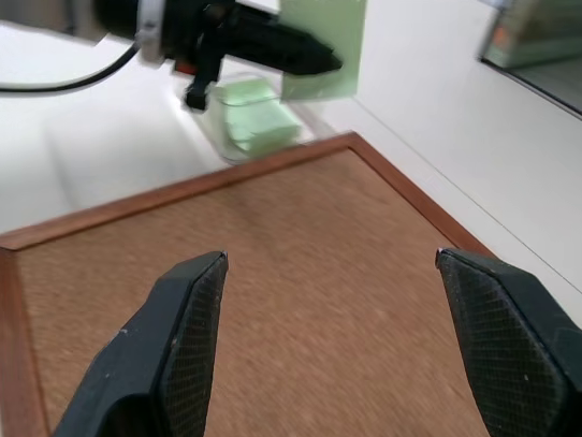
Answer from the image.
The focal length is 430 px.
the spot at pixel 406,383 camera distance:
21.2 cm
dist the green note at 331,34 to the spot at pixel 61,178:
21.6 cm
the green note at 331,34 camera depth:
26.1 cm
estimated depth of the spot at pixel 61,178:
30.9 cm
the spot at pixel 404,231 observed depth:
28.9 cm
